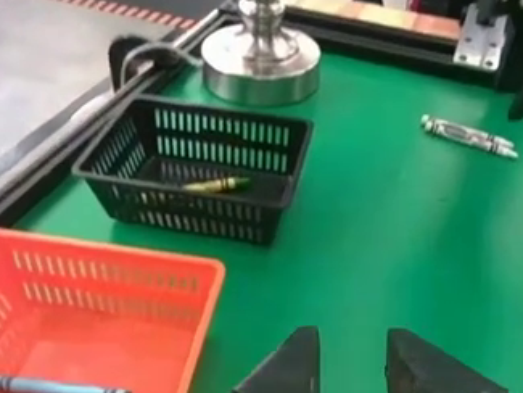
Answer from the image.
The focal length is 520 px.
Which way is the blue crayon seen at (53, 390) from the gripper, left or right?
left
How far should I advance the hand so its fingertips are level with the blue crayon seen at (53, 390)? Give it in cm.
15.4
